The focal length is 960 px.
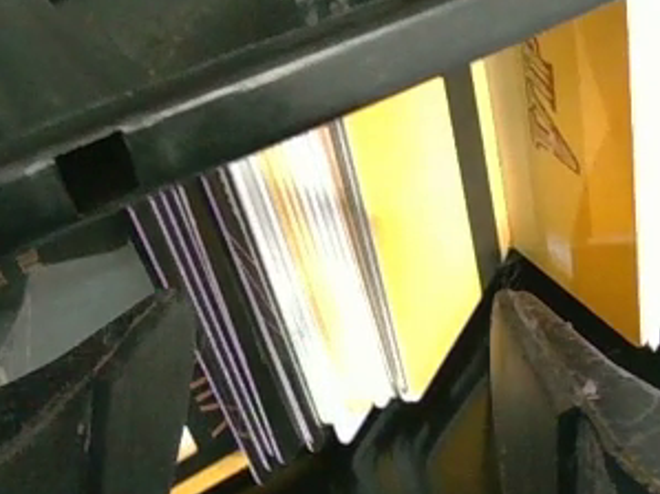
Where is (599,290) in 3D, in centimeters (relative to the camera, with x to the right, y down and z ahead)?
(5.6, 0.9, 19.7)

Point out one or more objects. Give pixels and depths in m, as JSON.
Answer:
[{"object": "credit cards", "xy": [330, 265], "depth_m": 0.177}, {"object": "black open-topped tray", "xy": [462, 14], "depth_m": 0.113}]

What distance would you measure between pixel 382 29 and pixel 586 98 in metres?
0.07

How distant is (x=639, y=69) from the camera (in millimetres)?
156

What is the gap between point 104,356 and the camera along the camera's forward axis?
115mm

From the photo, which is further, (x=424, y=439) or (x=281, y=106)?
(x=424, y=439)

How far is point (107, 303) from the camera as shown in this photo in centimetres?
18.2

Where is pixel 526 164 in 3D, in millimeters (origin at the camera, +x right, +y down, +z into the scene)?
(41, -17, 195)

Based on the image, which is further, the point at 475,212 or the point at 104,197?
the point at 475,212

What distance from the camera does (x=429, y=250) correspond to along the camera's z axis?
0.19 metres

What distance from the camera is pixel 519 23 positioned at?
0.385 feet

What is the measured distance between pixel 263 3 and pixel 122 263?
58 mm

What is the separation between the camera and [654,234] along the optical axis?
180 millimetres

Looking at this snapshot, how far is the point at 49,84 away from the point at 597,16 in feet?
0.29

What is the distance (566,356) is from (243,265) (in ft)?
0.23

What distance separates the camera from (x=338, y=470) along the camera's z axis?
0.20 meters

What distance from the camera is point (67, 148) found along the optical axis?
10.0cm
